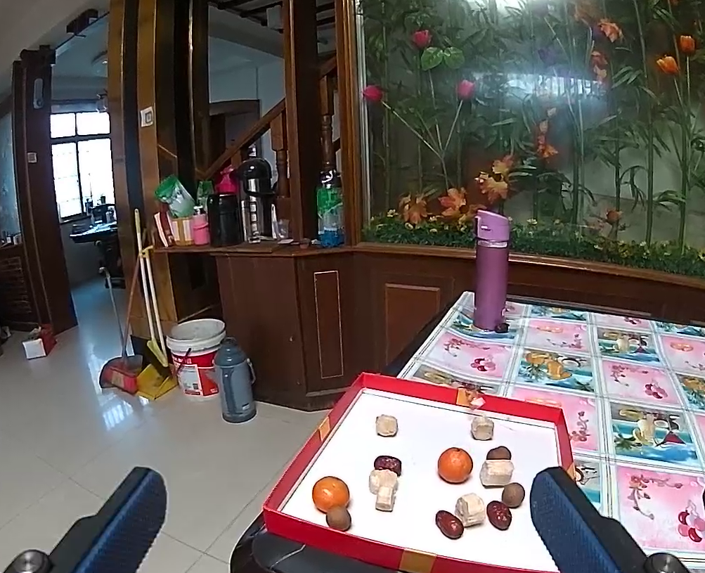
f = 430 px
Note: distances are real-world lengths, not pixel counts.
Report the point-to-point distance between pixel column 651, row 297 and pixel column 89, row 28. 3.61 metres
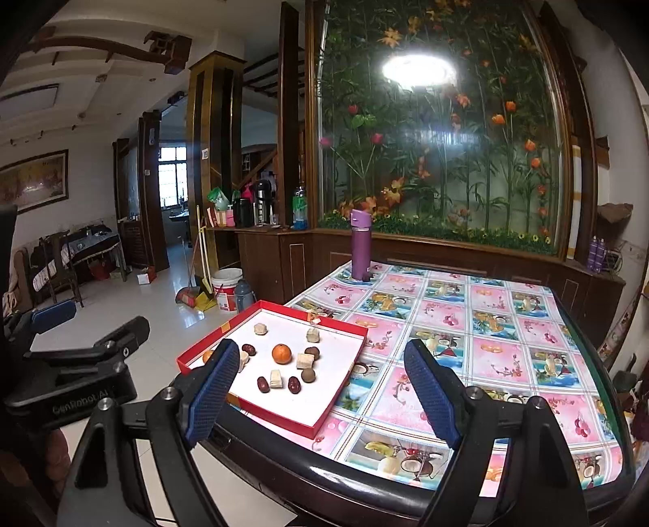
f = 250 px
Report the point-to-point distance between pixel column 487, row 100 and pixel column 267, row 311. 1.70 metres
